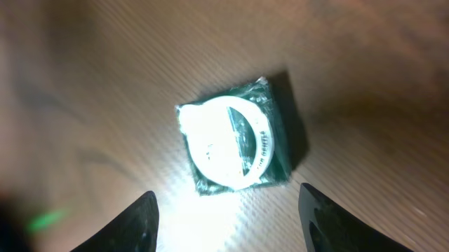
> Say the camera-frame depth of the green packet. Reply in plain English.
By my estimate, the green packet is 132 millimeters from the camera.
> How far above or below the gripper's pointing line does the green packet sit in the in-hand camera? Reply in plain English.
From the hand camera's perspective, the green packet is offset from the gripper centerline by 15 millimeters up.
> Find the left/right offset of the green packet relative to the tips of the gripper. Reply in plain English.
Centering the tool tip on the green packet calls for a sideways translation of 5 millimeters to the right.
